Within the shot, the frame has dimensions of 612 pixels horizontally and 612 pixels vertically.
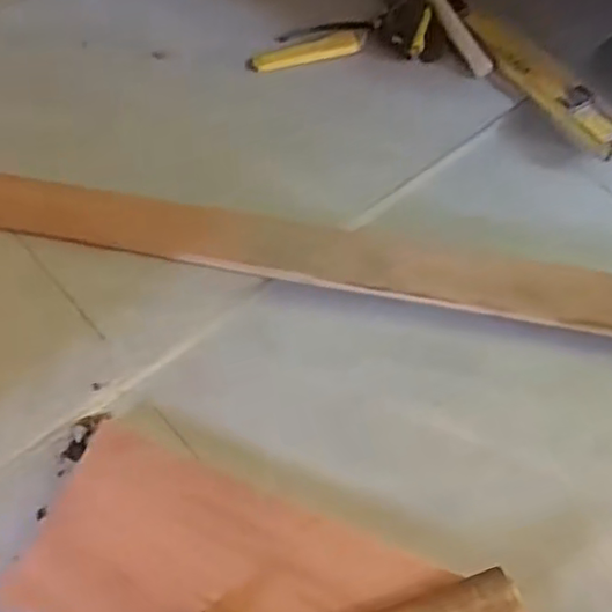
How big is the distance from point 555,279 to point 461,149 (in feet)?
0.69

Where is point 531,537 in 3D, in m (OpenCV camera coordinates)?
(0.209, 0.218, 0.690)

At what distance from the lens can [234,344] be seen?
77.0 centimetres

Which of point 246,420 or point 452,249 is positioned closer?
point 246,420

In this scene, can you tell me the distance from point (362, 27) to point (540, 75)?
235 mm

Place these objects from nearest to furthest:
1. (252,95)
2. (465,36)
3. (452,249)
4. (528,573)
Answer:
1. (528,573)
2. (452,249)
3. (252,95)
4. (465,36)

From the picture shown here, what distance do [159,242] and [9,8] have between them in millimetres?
442

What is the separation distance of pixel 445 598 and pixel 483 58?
68.8 cm

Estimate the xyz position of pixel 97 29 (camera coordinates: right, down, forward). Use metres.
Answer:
(-0.270, -0.351, 0.964)

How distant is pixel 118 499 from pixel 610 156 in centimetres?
70.4

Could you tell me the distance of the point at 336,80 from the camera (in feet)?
3.15

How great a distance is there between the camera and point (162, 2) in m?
1.00

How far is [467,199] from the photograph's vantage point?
885mm

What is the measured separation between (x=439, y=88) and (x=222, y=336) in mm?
454

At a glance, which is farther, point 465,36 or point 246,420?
point 465,36

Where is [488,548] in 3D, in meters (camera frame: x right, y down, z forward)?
(0.171, 0.230, 0.689)

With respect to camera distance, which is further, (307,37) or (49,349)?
(307,37)

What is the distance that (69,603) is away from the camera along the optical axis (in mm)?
623

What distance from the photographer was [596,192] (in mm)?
939

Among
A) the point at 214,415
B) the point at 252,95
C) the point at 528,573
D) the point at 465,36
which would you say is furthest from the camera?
the point at 465,36

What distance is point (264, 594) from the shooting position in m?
0.62

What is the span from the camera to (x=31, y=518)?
66.5cm

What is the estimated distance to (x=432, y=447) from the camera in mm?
736
